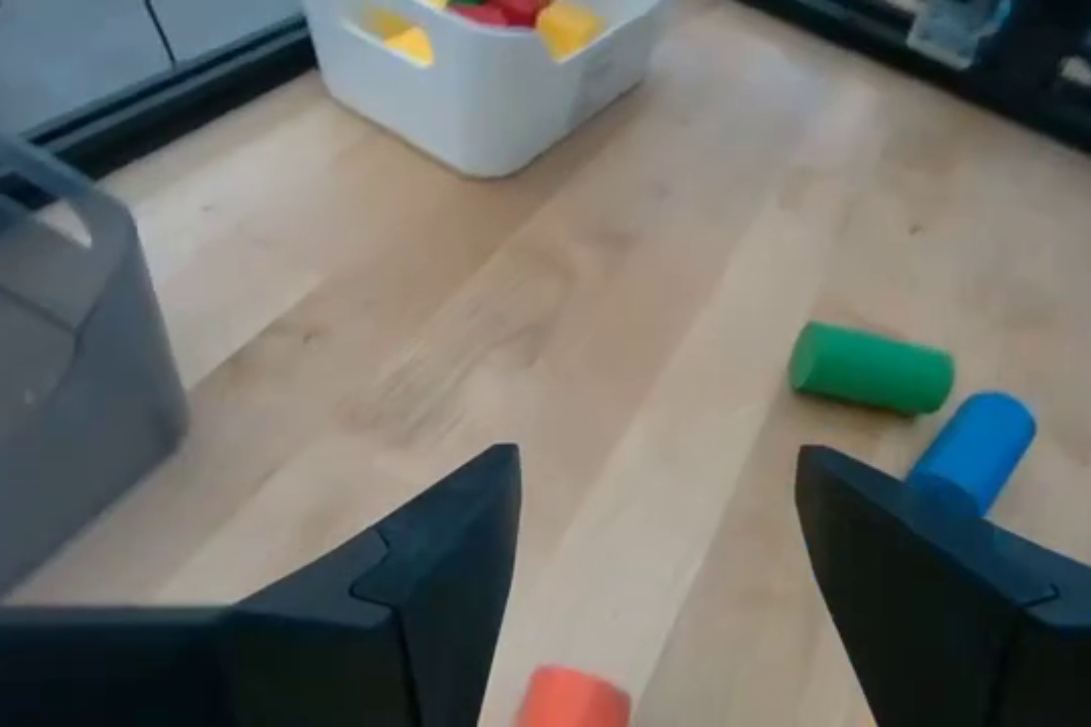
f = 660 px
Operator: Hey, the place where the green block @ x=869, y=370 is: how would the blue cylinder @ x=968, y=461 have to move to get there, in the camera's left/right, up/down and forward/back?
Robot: 2.7cm left; 3.4cm up; 2.5cm forward
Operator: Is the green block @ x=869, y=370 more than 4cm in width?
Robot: No
